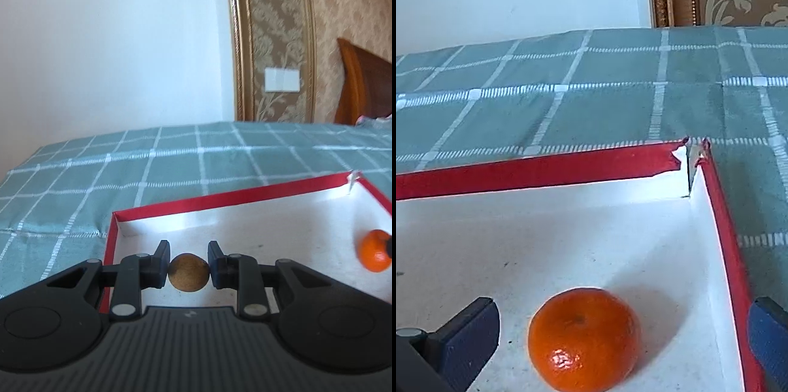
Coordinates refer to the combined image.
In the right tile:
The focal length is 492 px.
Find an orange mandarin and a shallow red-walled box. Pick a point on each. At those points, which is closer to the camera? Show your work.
Orange mandarin: at (584, 339), depth ≈ 17.5 cm
Shallow red-walled box: at (473, 182), depth ≈ 28.1 cm
Compare the depths: 17.5 < 28.1
Closer to the camera: orange mandarin
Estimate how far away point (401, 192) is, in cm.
28.4
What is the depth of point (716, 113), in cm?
37.4
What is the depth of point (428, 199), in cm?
28.4
